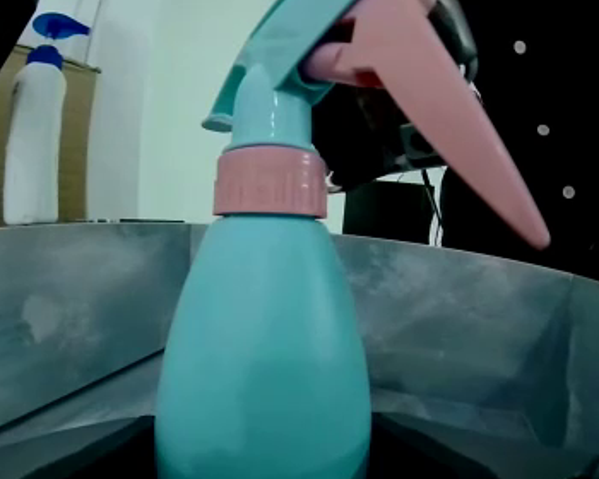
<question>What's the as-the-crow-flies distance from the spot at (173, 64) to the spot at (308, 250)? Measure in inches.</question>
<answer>30.4 inches</answer>
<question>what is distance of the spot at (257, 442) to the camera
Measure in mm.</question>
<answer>45 millimetres</answer>
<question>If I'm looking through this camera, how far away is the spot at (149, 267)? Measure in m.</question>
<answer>0.207 metres</answer>
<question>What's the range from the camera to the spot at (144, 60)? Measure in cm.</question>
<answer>32.1 centimetres</answer>
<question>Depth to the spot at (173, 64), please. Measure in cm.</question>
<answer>58.7 centimetres</answer>
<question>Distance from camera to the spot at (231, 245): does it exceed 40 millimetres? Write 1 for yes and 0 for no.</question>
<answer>1</answer>
